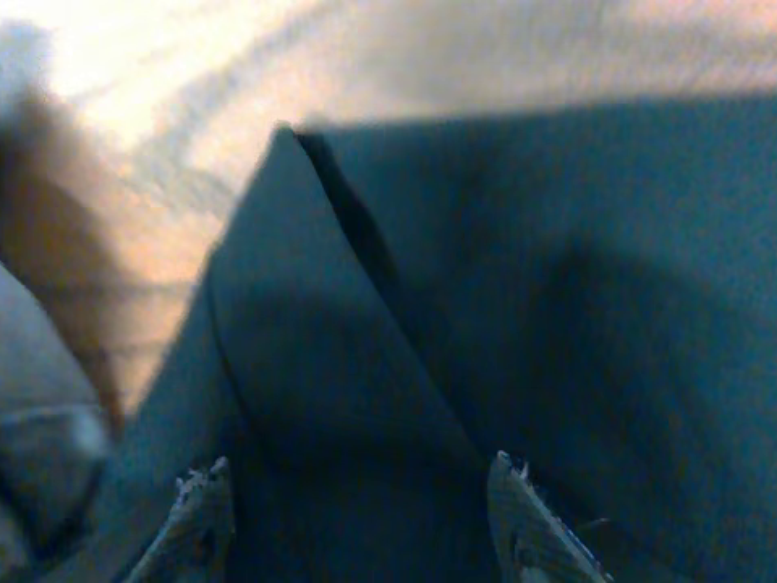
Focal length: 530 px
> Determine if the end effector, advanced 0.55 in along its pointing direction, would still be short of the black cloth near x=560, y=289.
yes
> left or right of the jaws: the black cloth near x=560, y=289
right
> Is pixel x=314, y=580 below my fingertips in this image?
yes
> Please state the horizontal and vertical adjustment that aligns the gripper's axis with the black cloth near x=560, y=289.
1.7 in to the right, 1.0 in up
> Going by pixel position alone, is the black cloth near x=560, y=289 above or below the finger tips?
above
